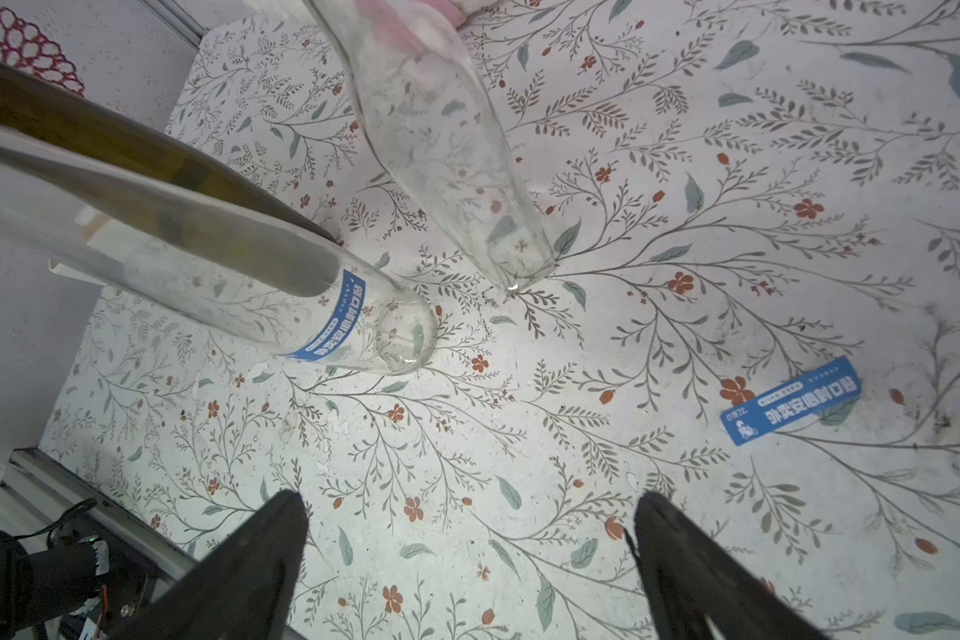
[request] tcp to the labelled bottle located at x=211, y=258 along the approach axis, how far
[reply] roughly 10.4 centimeters
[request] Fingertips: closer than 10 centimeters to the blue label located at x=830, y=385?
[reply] no
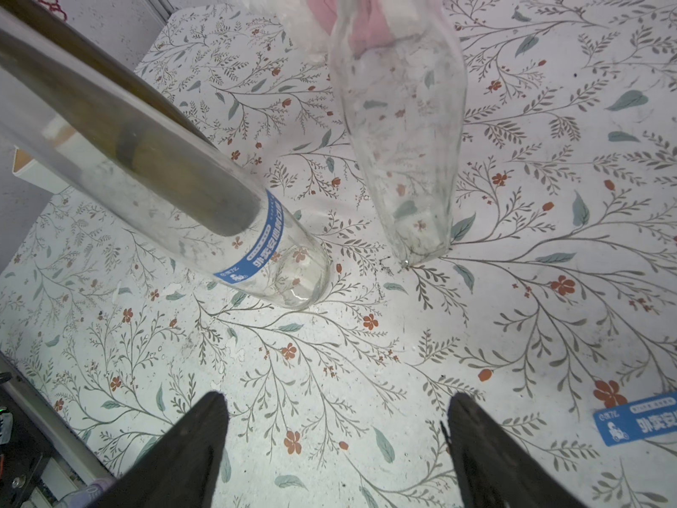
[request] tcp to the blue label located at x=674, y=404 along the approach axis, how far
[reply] roughly 6.8 centimeters
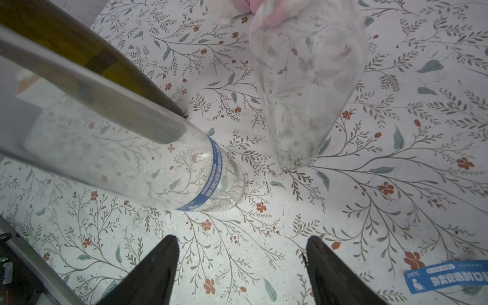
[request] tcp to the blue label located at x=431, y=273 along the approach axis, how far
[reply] roughly 5.1 centimeters
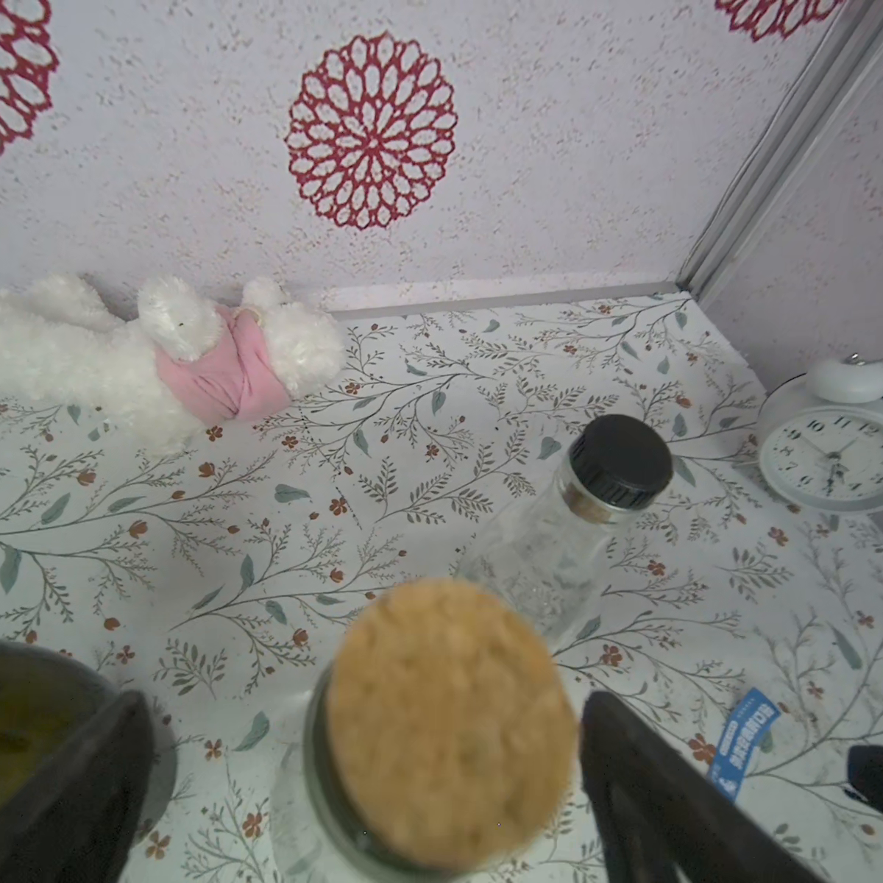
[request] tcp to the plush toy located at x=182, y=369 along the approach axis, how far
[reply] roughly 30.3 centimeters
